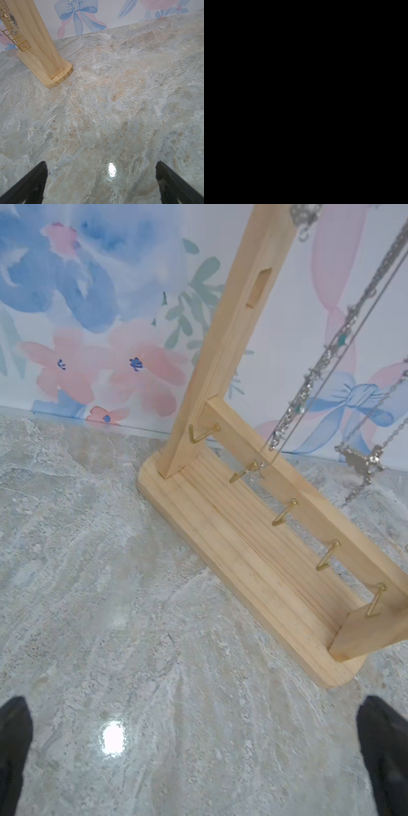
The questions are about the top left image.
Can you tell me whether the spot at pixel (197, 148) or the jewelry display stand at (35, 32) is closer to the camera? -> The spot at pixel (197, 148)
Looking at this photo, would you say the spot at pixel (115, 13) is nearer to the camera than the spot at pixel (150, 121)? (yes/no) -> No
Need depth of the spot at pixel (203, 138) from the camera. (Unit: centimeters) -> Approximately 18.2 centimeters
